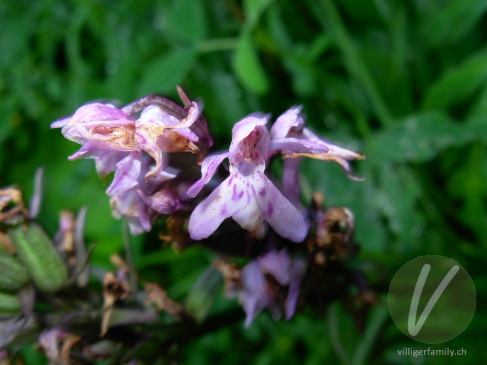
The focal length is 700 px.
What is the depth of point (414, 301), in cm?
11.8
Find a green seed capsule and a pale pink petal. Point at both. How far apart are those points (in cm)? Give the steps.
Green seed capsule: at (39, 257), depth ≈ 9.9 cm
Pale pink petal: at (282, 213), depth ≈ 8.0 cm
Offset in the image plane ≈ 3.4 cm
Depth offset = 9.9 - 8.0 = 1.9 cm
Total distance = √(offset in the image plane² + depth offset²) = √(3.4² + 1.9²) = 3.9 cm
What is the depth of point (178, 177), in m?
0.087
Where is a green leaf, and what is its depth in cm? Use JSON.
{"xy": [249, 66], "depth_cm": 14.0}
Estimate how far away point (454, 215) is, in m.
0.153
